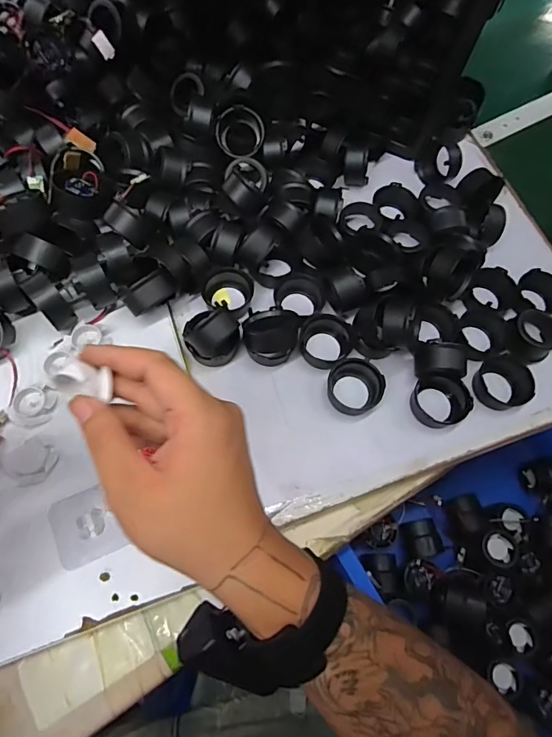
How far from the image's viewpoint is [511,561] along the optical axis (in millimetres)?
574

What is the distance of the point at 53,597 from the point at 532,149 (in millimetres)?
787

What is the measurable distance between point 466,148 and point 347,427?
42.1 cm

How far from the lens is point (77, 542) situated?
364 mm

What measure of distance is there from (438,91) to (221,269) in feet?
1.066

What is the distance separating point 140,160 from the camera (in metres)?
0.490

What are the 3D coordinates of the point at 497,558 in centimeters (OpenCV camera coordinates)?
(28.7, 24.6, 57.5)

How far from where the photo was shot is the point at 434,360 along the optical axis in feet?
1.384

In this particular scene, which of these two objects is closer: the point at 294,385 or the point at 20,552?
the point at 20,552

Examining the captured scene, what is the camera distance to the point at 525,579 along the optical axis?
605 millimetres

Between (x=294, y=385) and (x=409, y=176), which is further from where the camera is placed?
(x=409, y=176)

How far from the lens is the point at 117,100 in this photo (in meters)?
0.524

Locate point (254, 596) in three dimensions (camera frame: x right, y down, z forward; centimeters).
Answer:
(-1.1, 12.3, 24.1)

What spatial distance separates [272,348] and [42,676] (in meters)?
0.324

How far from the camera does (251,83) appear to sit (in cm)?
54.0

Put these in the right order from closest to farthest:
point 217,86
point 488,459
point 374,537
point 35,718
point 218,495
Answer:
point 218,495 < point 35,718 < point 217,86 < point 374,537 < point 488,459

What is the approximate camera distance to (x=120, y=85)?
1.717ft

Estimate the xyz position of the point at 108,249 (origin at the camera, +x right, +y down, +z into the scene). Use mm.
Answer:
(-160, -114, 425)

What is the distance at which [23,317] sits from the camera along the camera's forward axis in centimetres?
44.0

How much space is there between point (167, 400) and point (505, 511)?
0.604 metres

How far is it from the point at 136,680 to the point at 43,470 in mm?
186

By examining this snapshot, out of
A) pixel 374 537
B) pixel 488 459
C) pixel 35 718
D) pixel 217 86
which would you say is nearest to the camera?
pixel 35 718
